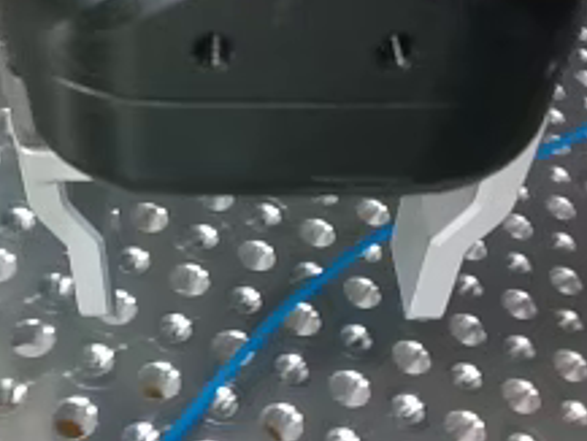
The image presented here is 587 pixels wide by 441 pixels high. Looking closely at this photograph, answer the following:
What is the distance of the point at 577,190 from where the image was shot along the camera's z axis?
263 mm

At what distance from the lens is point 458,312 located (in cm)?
21.4

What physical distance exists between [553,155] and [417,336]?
9.6 cm

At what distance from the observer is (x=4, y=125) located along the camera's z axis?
0.656 feet

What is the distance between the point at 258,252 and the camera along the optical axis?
203mm

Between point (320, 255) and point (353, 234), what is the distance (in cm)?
1.3

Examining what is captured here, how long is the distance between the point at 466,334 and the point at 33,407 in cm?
10.8

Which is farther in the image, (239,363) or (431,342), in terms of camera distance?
(431,342)

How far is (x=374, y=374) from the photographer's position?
0.632 ft

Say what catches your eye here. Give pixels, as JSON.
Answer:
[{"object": "blue cable", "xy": [296, 298]}]

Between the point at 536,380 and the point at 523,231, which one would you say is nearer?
the point at 536,380

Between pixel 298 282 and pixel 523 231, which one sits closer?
pixel 298 282

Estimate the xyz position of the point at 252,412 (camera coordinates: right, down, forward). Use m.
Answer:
(-0.009, 0.041, 0.175)

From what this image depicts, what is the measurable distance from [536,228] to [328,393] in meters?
0.093

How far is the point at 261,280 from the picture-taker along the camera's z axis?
0.198 m

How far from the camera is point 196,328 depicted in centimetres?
18.3

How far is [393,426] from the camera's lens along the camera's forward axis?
186 mm

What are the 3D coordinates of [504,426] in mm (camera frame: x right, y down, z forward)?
(49, 48, 197)
